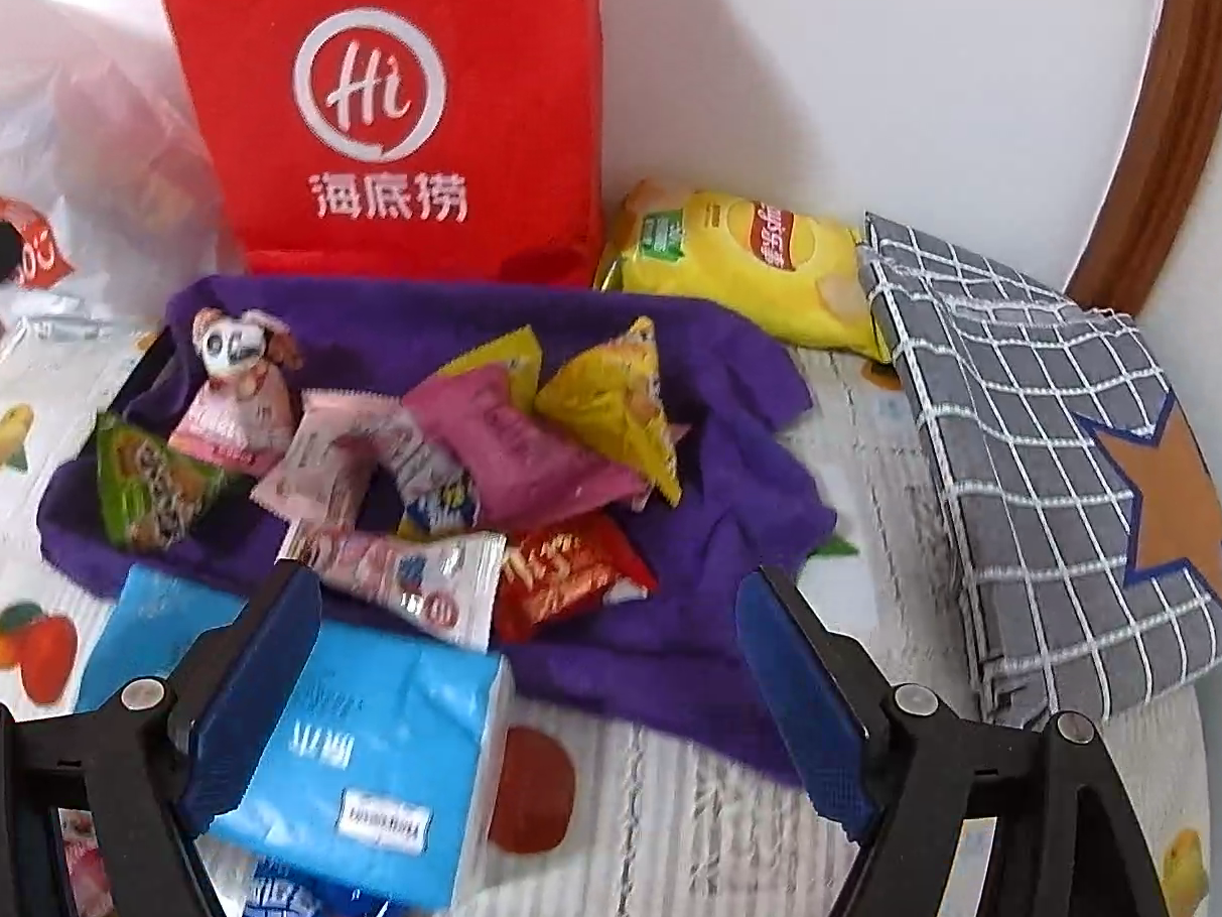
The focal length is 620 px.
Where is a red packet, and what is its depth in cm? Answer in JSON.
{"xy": [567, 576], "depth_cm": 23.7}
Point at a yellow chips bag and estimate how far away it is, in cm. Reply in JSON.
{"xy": [748, 252], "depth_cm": 35.0}
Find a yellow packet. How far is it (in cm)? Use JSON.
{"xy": [617, 405], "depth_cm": 23.1}
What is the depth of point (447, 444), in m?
0.238
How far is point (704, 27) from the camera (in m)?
0.331
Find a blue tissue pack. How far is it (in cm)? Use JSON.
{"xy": [366, 757], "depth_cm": 15.8}
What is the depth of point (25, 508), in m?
0.288
